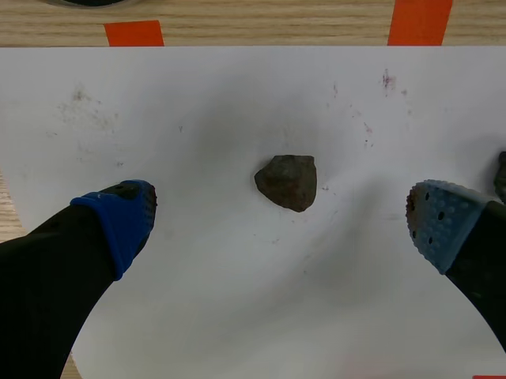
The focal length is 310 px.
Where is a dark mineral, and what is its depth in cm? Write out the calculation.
Pixel: (288, 181)
Edges: (255, 183), (316, 183)
Span in the image = 316 − 255 = 61 px
Actual span ≈ 2.5 cm
Distance from the camera = focal length × actual span ÷ span in the image = 310 × 2.5 ÷ 61 = 12.7 cm
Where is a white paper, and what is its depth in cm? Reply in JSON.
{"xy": [238, 316], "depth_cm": 17.9}
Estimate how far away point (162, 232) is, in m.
0.152
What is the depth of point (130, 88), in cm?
12.0
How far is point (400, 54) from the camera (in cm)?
11.5
